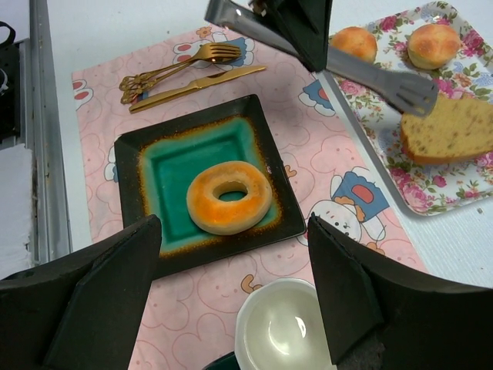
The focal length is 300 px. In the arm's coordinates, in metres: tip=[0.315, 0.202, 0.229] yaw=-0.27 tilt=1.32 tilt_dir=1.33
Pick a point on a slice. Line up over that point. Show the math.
Slice: pixel (451, 131)
Where the gripper would land: (257, 281)
Gap right in the image ≈ 0.225 m
Gap up in the image ≈ 0.158 m
Image right, in the arm's axes = (cos(yaw), sin(yaw)) = (cos(-0.27), sin(-0.27)) = (0.964, -0.267)
Image up, in the arm's axes = (-sin(yaw), cos(yaw)) = (0.267, 0.964)
Move = gap right * image right + gap up * image up = 0.225 * (0.964, -0.267) + 0.158 * (0.267, 0.964) = (0.259, 0.092) m
Target = tip + move = (0.315, 0.202) + (0.259, 0.092) = (0.574, 0.294) m
Length of the move = sqrt(0.259^2 + 0.092^2) = 0.275 m
Lined up already (within 0.02 m)? 0.275 >= 0.02, so no
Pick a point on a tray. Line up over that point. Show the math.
Tray: pixel (432, 196)
Where the gripper would land: (257, 281)
Gap right in the image ≈ 0.208 m
Gap up in the image ≈ 0.094 m
Image right, in the arm's axes = (cos(yaw), sin(yaw)) = (cos(-0.27), sin(-0.27)) = (0.964, -0.267)
Image up, in the arm's axes = (-sin(yaw), cos(yaw)) = (0.267, 0.964)
Move = gap right * image right + gap up * image up = 0.208 * (0.964, -0.267) + 0.094 * (0.267, 0.964) = (0.226, 0.035) m
Target = tip + move = (0.315, 0.202) + (0.226, 0.035) = (0.541, 0.237) m
Length of the move = sqrt(0.226^2 + 0.035^2) = 0.229 m
Lined up already (within 0.02 m)? 0.229 >= 0.02, so no
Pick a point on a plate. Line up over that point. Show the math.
Plate: pixel (131, 154)
Where the gripper would land: (257, 281)
Gap right in the image ≈ -0.170 m
Gap up in the image ≈ 0.163 m
Image right, in the arm's axes = (cos(yaw), sin(yaw)) = (cos(-0.27), sin(-0.27)) = (0.964, -0.267)
Image up, in the arm's axes = (-sin(yaw), cos(yaw)) = (0.267, 0.964)
Move = gap right * image right + gap up * image up = -0.170 * (0.964, -0.267) + 0.163 * (0.267, 0.964) = (-0.120, 0.203) m
Target = tip + move = (0.315, 0.202) + (-0.120, 0.203) = (0.195, 0.405) m
Length of the move = sqrt((-0.120)^2 + 0.203^2) = 0.236 m
Lined up already (within 0.02 m)? 0.236 >= 0.02, so no
